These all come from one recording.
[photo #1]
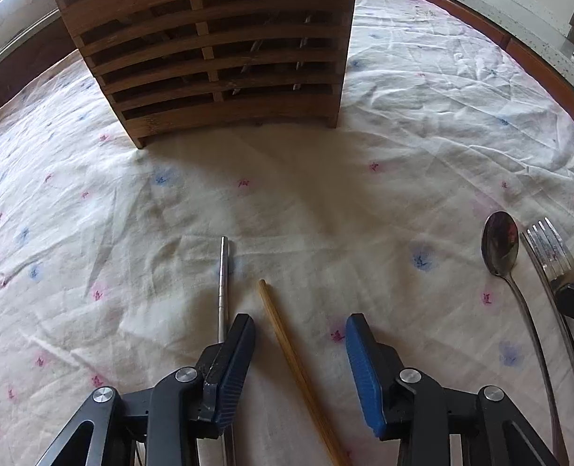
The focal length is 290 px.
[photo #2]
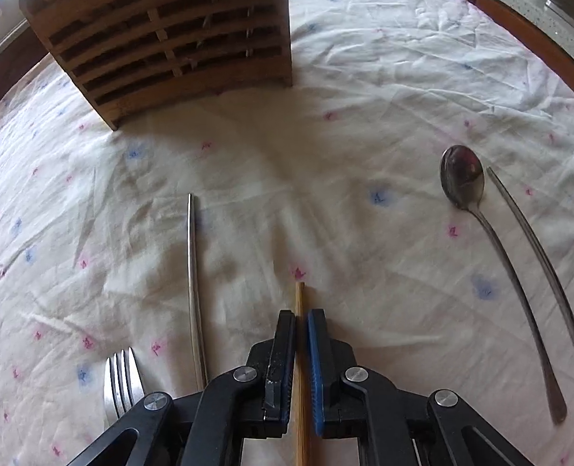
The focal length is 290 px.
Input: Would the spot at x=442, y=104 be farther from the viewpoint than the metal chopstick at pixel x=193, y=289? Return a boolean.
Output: True
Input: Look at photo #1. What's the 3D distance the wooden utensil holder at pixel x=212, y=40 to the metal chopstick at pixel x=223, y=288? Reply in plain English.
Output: It's about 12.5 centimetres.
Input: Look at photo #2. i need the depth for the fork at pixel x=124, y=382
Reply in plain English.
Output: It's roughly 11.3 centimetres from the lens.
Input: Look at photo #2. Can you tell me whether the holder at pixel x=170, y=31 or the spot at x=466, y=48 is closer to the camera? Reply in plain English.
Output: The holder at pixel x=170, y=31, it seems.
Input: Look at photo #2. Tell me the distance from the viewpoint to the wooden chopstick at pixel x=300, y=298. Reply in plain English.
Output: That's 12.6 centimetres.
